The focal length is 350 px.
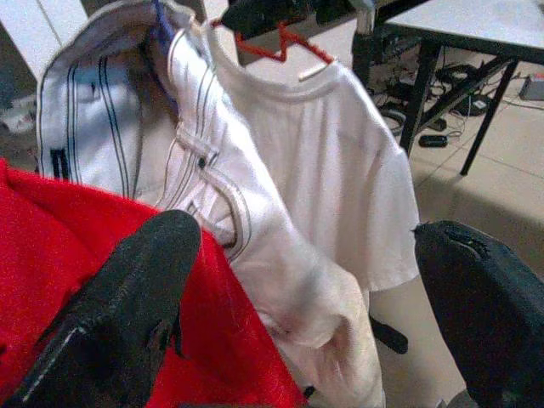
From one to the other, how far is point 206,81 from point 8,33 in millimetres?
526

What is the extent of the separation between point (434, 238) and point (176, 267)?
0.068m

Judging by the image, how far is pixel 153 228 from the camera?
0.084 m

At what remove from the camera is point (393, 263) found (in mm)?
376

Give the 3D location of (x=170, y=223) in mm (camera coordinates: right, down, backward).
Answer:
(-27, 5, -89)

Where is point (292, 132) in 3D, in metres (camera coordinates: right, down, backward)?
(0.018, -0.076, -0.369)

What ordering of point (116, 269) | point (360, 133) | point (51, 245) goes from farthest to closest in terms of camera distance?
point (360, 133) > point (51, 245) > point (116, 269)

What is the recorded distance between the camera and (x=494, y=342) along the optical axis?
68 mm

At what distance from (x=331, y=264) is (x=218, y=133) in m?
0.143

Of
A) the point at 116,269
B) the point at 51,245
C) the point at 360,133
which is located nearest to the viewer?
the point at 116,269

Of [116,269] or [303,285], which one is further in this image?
[303,285]

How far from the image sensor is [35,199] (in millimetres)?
197

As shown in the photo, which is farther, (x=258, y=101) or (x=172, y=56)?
(x=258, y=101)

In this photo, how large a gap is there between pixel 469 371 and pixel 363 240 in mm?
320

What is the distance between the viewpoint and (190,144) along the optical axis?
0.792ft

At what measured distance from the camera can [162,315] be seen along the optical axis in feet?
0.253

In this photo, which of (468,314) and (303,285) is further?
(303,285)

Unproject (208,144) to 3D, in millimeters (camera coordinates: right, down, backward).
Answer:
(-45, -40, -231)

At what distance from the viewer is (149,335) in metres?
0.070

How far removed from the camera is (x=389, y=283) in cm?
38.4

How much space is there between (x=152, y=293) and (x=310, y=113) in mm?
307

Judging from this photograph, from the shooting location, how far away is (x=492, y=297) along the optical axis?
6.8 cm

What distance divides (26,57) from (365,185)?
23.43 inches
